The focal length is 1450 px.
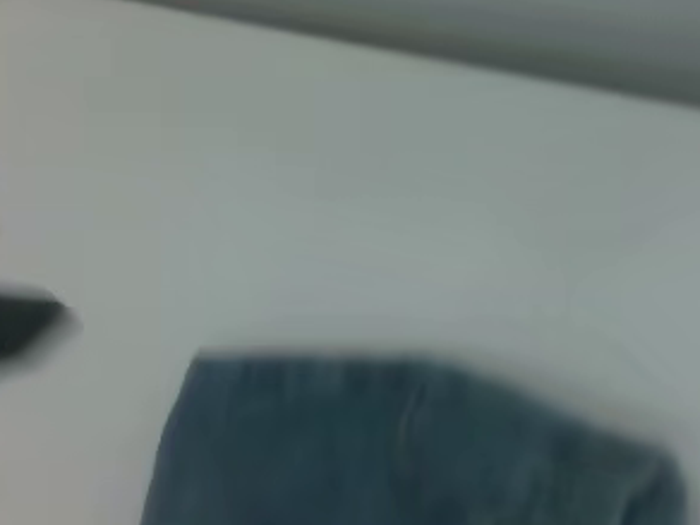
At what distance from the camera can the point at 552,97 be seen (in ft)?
2.573

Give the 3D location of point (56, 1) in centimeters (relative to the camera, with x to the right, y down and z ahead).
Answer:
(-18.0, -16.1, 92.0)

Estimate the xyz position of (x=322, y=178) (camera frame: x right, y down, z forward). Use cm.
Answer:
(-1.5, -4.6, 79.5)

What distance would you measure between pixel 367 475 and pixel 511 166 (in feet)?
0.636

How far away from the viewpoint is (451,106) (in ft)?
2.620

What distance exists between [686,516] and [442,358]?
0.481ft

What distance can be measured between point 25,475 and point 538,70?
0.376 metres

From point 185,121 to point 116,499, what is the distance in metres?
0.228

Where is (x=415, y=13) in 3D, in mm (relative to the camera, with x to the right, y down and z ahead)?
(39, -147, 859)

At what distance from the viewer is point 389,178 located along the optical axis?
2.575 feet

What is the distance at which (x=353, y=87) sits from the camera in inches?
32.37

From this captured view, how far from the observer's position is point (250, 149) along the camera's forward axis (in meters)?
0.817

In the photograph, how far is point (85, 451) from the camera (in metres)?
0.753

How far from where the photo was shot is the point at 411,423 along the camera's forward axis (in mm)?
679

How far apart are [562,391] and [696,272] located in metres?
0.090

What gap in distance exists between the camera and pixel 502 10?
2.718ft

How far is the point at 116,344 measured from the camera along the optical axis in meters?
0.781

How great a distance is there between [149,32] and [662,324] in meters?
0.368
